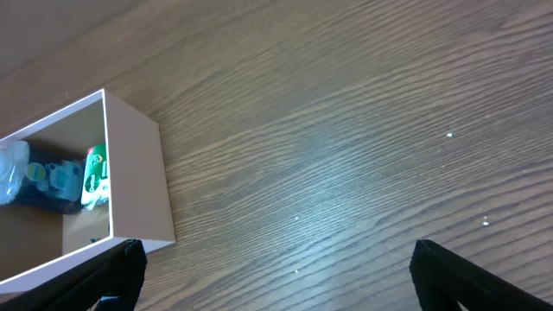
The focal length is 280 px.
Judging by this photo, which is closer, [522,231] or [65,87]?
[522,231]

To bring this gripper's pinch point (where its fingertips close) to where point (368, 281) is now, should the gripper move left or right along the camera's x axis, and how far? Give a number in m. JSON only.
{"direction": "right", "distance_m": 0.095}

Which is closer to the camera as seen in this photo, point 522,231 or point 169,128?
point 522,231

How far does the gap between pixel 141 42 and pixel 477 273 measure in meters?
0.582

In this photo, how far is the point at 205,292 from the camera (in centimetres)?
32.3

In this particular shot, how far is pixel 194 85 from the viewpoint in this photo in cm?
43.8

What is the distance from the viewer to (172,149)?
1.337ft

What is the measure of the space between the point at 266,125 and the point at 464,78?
0.797 ft

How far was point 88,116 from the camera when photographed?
1.187 feet

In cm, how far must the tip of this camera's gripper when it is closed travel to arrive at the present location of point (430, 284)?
4.8

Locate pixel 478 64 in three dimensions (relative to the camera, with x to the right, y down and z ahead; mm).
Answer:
(239, -105, 324)

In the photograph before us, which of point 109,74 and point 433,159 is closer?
point 433,159

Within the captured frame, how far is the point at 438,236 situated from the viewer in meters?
0.277

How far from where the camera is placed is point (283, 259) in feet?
1.021

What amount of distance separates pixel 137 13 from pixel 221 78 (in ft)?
0.896

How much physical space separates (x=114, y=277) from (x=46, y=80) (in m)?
0.654

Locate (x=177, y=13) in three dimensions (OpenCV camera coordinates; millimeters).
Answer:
(-177, -258, 511)

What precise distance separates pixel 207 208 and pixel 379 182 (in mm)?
211

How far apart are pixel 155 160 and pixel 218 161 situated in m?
0.087

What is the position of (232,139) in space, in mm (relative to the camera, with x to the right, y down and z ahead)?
(-56, -20, 384)

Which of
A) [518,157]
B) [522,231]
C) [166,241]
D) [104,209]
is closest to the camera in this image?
[522,231]

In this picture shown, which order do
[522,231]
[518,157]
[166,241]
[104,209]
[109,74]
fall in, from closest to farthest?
[522,231] → [518,157] → [166,241] → [104,209] → [109,74]

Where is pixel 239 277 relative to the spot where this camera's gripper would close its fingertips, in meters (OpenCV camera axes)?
(-0.039, 0.106, 0.223)

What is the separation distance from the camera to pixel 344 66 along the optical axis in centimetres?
37.3

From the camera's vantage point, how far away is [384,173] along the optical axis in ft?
1.027

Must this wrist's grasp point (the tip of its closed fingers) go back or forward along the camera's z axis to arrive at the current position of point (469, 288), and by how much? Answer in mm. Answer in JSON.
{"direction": "back", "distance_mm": 30}

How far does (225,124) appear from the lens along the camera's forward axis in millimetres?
396
